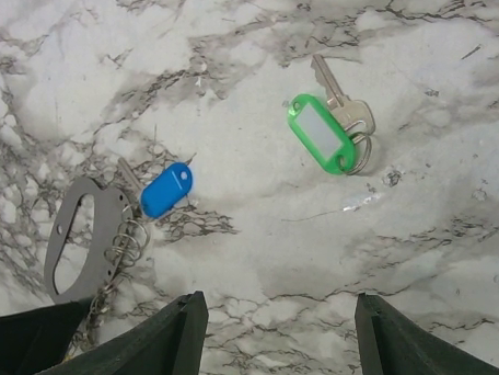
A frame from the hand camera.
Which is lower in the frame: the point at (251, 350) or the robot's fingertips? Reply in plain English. In the frame, the point at (251, 350) appears lower than the robot's fingertips.
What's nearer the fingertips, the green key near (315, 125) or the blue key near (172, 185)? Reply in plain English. Comparing distances from the fingertips to the green key near (315, 125) and to the blue key near (172, 185), the shorter one belongs to the green key.
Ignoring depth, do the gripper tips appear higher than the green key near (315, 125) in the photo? No.
